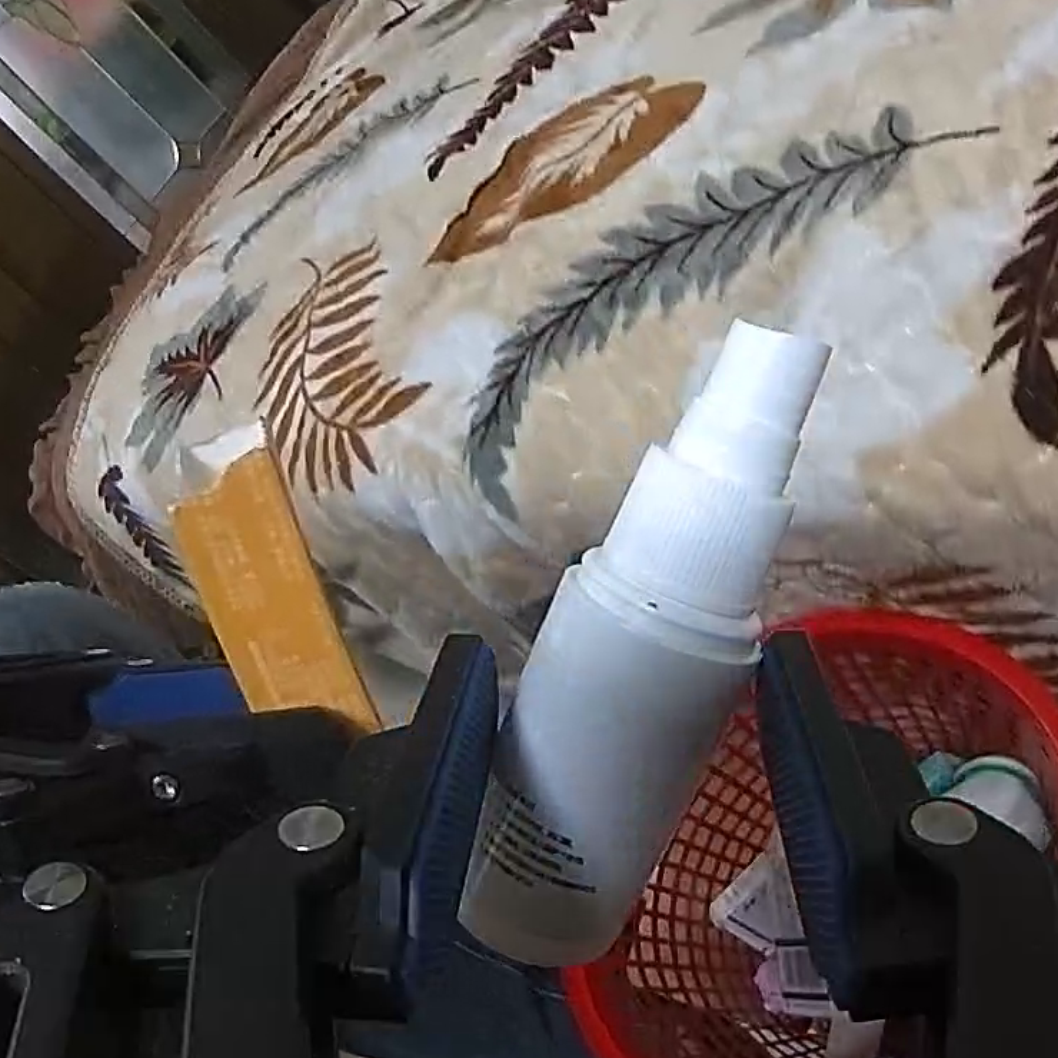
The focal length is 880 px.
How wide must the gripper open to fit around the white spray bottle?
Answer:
2.9 cm or so.
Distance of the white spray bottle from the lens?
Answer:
Its depth is about 10.8 cm.
